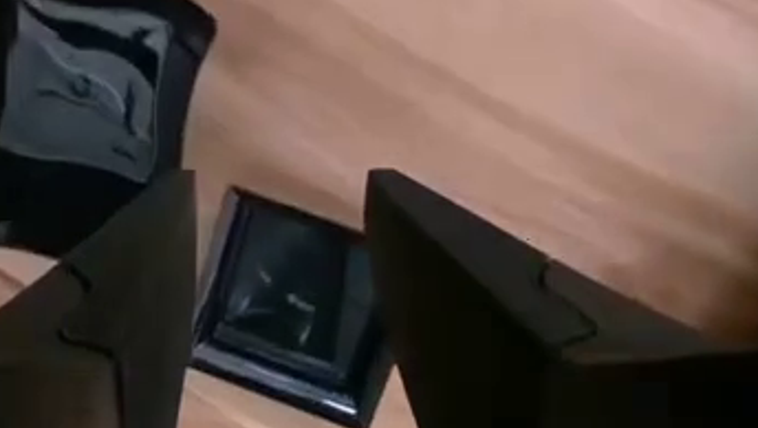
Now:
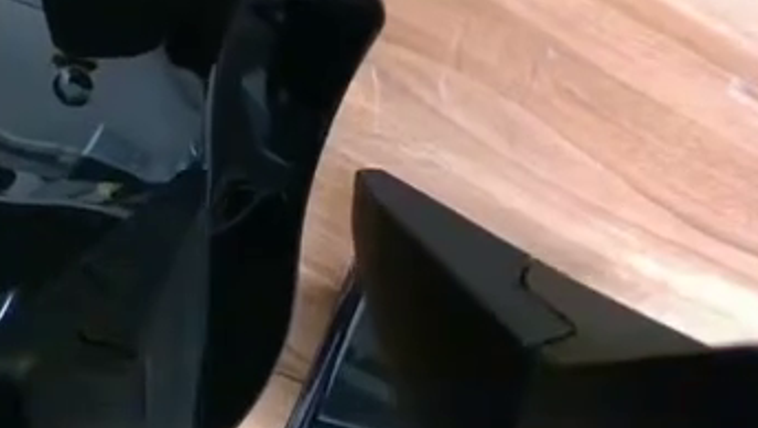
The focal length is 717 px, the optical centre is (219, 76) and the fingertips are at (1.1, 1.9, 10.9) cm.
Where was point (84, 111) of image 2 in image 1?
[83, 93]
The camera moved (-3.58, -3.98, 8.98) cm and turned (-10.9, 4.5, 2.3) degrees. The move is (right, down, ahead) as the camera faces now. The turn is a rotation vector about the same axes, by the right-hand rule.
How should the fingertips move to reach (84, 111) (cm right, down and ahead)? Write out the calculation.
In image 1: (83, 93)
Lens distortion: small
With the camera's turn undone = (83, 93) rotated by (10.9, -4.5, -2.3) degrees = (19, -39)
Disparity in y = -39 − 111 = -150 px
Pixels from centre = -39 − 76 = -115 px
Depth = (focal length × move down − pixels from centre × move ahead) / disparity = (717 × (-3.98) − (-115) × 8.98) / (-150) = (-2853.66 − (-1032.7)) / (-150) = -1820.96 / (-150) = 12.1 cm
Right of the camera = (x − centre x) × depth / focal length = (84 − 219) × 12.1 / 717 = -2.3 cm
Down from the camera = (y − centre y) × depth / focal length = (111 − 76) × 12.1 / 717 = 0.6 cm
Offset = (right, down, depth) − fingertips = (-2.3, 0.6, 12.1) − (1.1, 1.9, 10.9) = (-3.4, -1.3, 1.2) cm
Would the fingertips close on that exact spot? no
